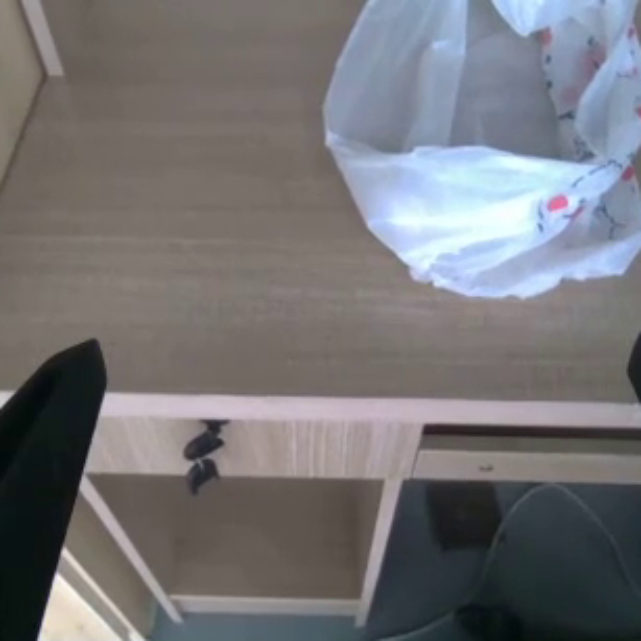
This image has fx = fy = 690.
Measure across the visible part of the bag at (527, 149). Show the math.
Physical size ≈ 20.9 cm
Endpoints: (330, 149), (637, 149)
Apparent size = 637 - 330 = 307 px
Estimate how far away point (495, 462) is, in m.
0.538
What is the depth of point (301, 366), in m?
0.437
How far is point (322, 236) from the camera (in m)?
0.498
